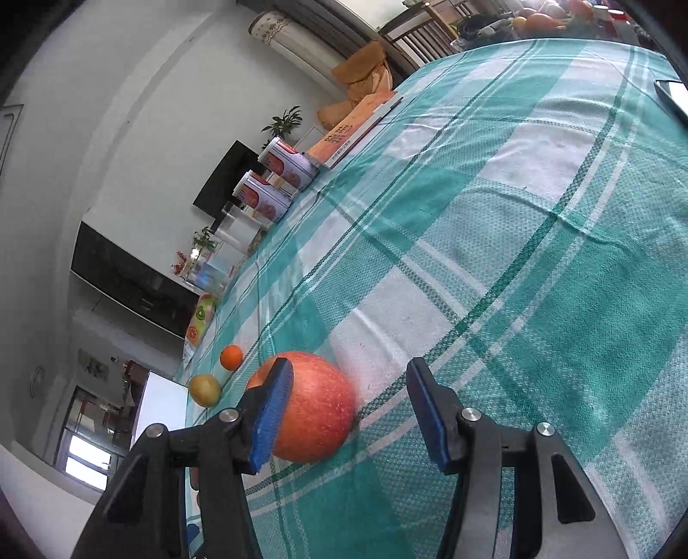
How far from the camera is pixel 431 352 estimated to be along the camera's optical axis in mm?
134

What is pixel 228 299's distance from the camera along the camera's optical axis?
1.763ft

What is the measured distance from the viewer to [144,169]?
2029 millimetres

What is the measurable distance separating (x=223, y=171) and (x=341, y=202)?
2.743m

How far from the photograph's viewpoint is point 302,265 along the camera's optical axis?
31.9 cm

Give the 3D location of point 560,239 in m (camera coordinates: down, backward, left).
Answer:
(-0.029, -0.101, -0.109)

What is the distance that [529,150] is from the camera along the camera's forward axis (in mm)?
137

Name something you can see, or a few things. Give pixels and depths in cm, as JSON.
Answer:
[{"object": "red apple", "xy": [316, 413], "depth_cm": 12.1}, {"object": "teal checked tablecloth", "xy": [516, 301], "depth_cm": 11.0}]

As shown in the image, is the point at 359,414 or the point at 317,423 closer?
the point at 317,423

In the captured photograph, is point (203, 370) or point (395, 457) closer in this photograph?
point (395, 457)

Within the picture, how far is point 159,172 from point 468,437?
3260 millimetres

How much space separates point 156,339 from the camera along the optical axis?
3.687 metres

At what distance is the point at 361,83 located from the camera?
5.402ft

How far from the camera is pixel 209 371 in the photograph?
1.391ft

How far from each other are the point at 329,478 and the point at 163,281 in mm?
3453

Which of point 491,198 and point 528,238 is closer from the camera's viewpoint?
point 528,238

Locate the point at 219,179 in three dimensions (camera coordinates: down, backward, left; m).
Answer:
(-1.262, -2.422, 1.393)

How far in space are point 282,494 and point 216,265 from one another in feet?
1.684
